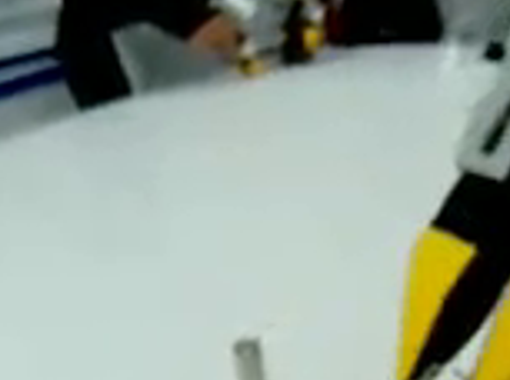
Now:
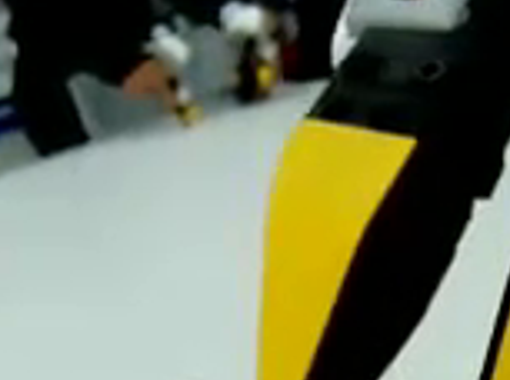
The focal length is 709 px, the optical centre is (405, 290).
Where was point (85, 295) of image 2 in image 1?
[134, 242]
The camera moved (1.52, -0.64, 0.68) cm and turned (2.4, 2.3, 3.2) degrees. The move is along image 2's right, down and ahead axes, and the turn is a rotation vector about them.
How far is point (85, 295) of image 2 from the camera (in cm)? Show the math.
Same point in image 1: (134, 242)
Lens distortion: too large to triangulate
Depth by eye: about 52.5 cm
